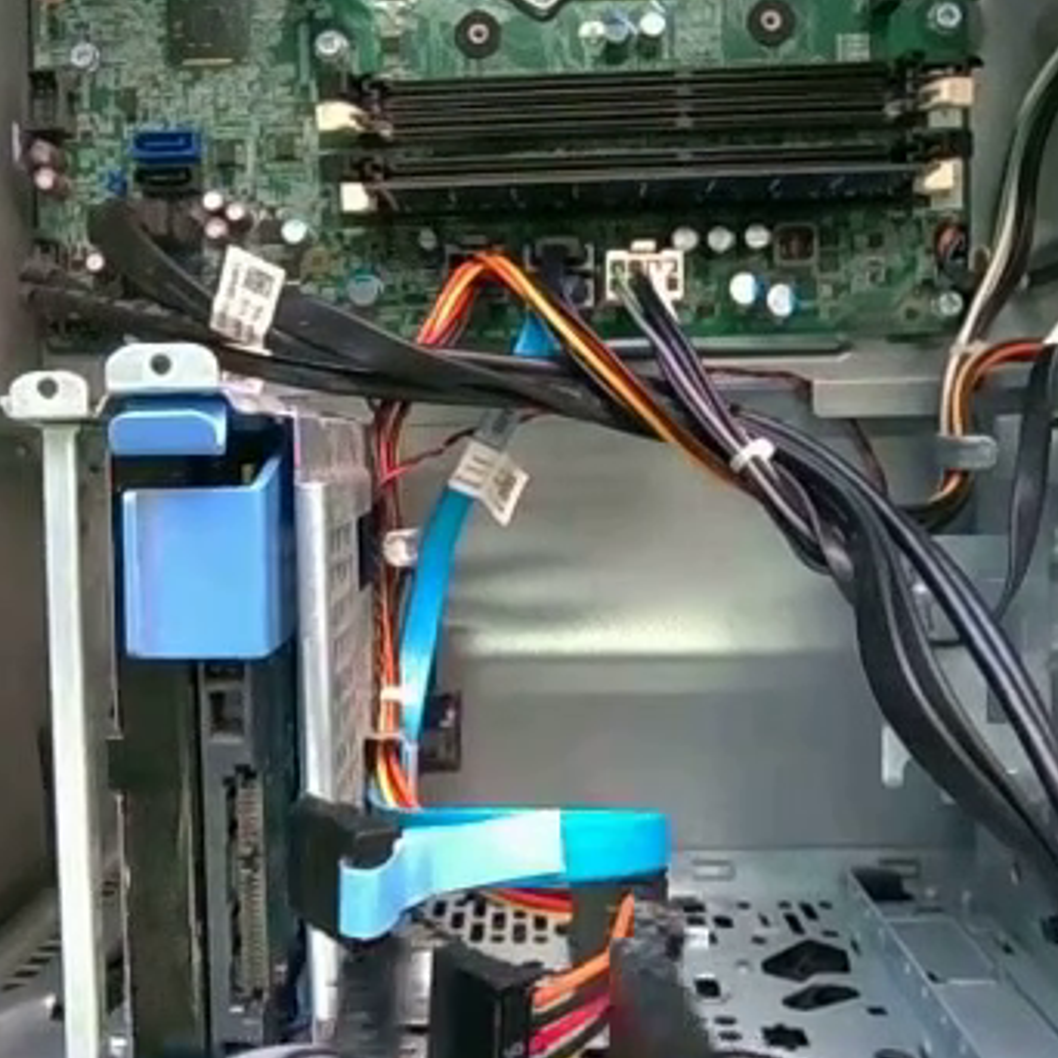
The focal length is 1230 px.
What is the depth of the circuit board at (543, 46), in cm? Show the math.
Physical size ≈ 24.4 cm
Edge pixels: (35, 46), (969, 46)
Size in the image = 969 - 35 = 934 px
Depth = focal length · physical size / size in the image = 1230 · 24.4 / 934 = 32.1 cm
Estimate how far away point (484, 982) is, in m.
0.153
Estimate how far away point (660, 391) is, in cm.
27.2
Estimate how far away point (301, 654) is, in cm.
19.9
